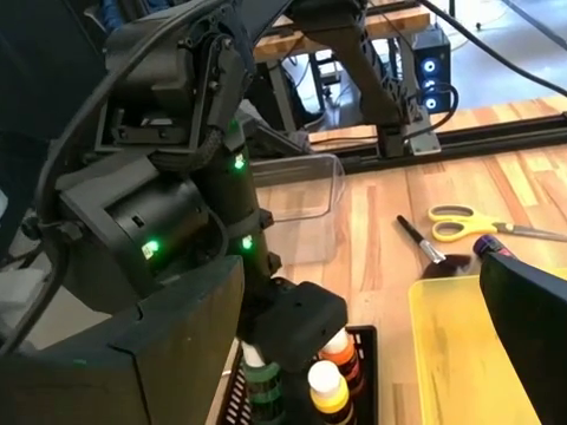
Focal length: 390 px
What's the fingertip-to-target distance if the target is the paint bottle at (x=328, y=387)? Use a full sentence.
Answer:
The paint bottle at (x=328, y=387) is located 25.5 cm from the end effector's fingertips.
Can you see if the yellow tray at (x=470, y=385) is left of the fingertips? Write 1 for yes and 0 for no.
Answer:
0
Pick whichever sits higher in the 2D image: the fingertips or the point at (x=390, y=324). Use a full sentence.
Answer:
The fingertips are higher in the 2D image.
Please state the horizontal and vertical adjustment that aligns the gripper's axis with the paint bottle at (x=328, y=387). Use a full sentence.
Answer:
Aligning the claw with the paint bottle at (x=328, y=387) in the gripper's frame takes 1.7 cm to the left and 20.0 cm down.
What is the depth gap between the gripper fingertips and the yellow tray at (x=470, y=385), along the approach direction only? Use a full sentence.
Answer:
The axial distance from the jaws to the yellow tray at (x=470, y=385) is 21.4 cm.
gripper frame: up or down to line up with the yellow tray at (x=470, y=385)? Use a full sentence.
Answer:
In the tool frame, pointing straight at the yellow tray at (x=470, y=385) requires the gripper to move down.
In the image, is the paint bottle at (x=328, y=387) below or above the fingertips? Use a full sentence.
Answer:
The paint bottle at (x=328, y=387) appears below the fingertips in the image.
